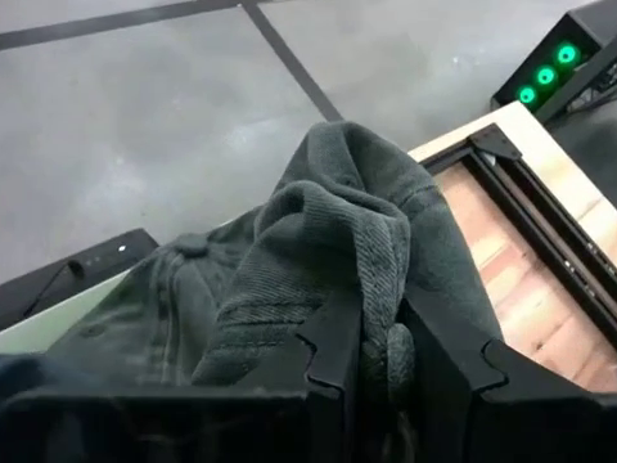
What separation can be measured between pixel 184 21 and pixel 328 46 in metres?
0.614

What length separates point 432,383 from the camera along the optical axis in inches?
2.86

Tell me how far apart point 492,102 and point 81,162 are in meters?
1.805

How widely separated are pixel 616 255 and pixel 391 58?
1.664 m

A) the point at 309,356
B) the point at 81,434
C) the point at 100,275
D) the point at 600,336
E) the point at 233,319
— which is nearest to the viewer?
the point at 81,434

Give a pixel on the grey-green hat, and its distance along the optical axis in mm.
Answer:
[324, 245], 119 mm

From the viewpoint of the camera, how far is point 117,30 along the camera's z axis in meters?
1.608

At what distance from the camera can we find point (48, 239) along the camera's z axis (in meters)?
1.200

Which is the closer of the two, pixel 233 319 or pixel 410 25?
pixel 233 319

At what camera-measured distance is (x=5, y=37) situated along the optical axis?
1.466m

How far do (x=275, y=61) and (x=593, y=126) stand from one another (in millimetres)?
1511

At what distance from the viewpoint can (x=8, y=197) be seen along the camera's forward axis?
4.024 ft

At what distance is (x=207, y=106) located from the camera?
1.553m

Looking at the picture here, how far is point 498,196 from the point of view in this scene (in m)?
0.515

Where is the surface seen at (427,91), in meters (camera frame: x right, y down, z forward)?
(0.559, -0.652, 1.911)

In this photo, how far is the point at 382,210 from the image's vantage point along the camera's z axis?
0.400 feet

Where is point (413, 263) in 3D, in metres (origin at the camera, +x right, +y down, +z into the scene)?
(0.032, 0.009, 0.123)

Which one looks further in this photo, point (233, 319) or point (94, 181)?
point (94, 181)
